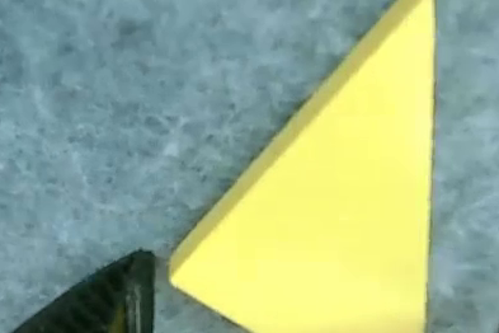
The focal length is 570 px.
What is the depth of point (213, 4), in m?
0.10
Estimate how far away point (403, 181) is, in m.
0.10
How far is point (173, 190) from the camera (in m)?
0.11
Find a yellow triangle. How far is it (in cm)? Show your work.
Position in the image: (310, 254)
Edges: (223, 198), (428, 206)
Size in pixels = √((428 − 223)² + (206 − 198)²) = 205 px
Physical size ≈ 3.8 cm
Depth = focal length × physical size / size in pixels = 570 × 3.8 / 205 = 10.6 cm
